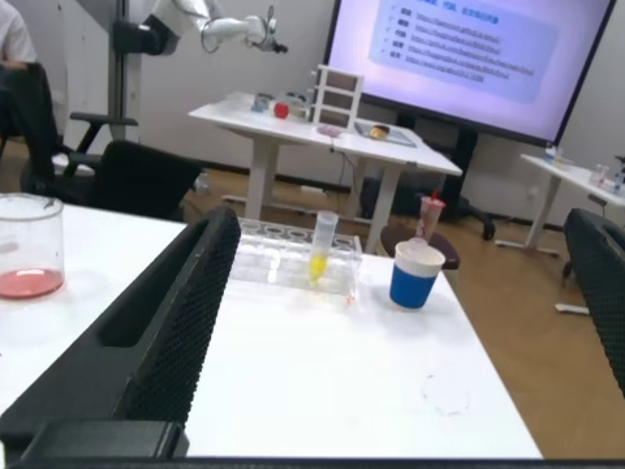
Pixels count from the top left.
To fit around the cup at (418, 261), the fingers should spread 0.065 meters.
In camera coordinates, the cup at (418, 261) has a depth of 0.632 meters.
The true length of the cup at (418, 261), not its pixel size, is 0.110 meters.
